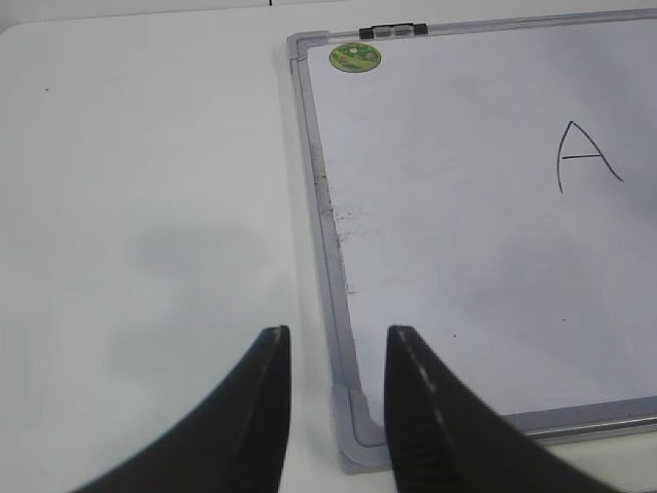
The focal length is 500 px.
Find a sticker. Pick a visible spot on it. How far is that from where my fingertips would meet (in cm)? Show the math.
Where the fingertips would meet: pixel (340, 379), depth ≈ 12.0 cm
Sticker: pixel (352, 57), depth ≈ 53.7 cm
Ahead = object depth − fingertip depth = 53.7 − 12.0 = 41.7 cm
Right of the fingertips ≈ 2.3 cm
Down from the fingertips ≈ -21.8 cm
Distance = √(ahead² + right² + down²) = √(41.7² + 2.3² + (-21.8)²) = 47.1 cm
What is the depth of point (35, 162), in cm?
44.8
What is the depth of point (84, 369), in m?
0.33
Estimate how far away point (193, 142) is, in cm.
46.4
